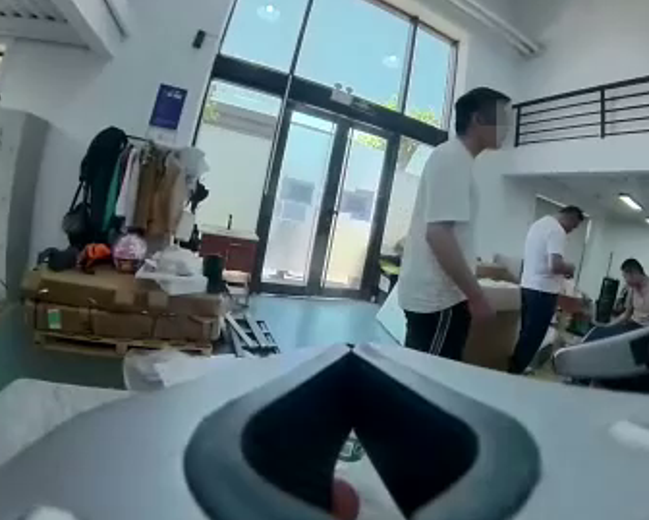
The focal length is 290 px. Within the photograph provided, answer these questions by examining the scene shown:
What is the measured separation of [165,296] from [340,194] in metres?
2.420

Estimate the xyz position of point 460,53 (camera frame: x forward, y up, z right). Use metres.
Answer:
(3.476, 3.122, 2.100)

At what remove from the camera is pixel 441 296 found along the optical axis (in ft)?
3.531

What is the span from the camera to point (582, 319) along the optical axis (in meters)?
4.285

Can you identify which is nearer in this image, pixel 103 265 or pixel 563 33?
pixel 103 265

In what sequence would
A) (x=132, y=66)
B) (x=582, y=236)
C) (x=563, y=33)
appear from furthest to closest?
(x=582, y=236) → (x=563, y=33) → (x=132, y=66)

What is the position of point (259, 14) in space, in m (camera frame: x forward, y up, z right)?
(2.647, 2.830, -0.824)

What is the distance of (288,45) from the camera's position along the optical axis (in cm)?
285.2

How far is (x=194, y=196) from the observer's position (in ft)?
8.268

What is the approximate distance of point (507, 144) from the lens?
3964 mm

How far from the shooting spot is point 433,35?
3.428 meters

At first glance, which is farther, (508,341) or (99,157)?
(508,341)

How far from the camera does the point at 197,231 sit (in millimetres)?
2616

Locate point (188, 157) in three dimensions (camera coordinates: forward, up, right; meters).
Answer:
(2.396, 0.880, -1.241)

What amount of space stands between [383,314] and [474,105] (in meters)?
2.560

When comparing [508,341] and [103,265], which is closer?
[103,265]

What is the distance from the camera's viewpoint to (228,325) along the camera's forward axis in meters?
2.459

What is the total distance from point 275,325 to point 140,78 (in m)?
2.741

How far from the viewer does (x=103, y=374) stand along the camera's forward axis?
149.6 centimetres

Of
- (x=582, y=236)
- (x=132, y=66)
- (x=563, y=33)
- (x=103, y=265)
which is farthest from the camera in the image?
(x=582, y=236)

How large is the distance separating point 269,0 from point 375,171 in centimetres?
256.5

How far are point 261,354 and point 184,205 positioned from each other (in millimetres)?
1413

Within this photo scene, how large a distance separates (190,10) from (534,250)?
13.099 feet
